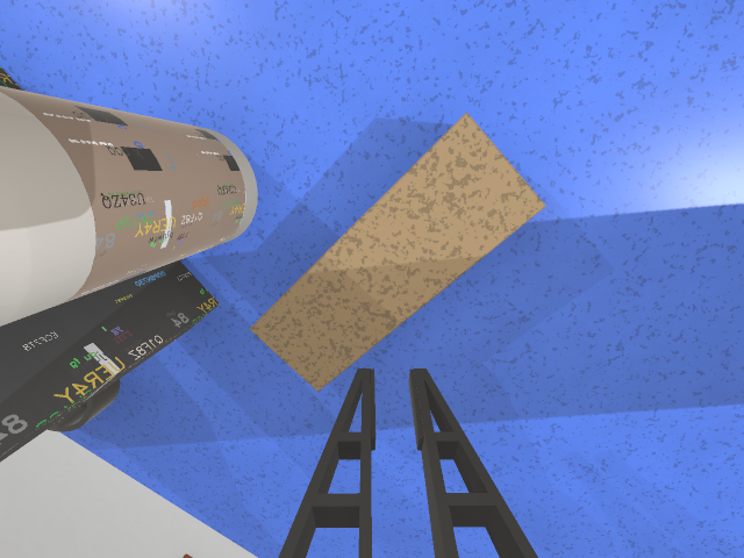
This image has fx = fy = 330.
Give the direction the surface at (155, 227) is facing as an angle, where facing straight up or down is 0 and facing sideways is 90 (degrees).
90
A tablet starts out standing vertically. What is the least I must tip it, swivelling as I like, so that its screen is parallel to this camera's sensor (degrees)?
71
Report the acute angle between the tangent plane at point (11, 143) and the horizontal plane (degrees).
90
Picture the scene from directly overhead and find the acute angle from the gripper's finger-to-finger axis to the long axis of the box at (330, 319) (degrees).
45
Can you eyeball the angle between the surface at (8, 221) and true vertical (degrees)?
31
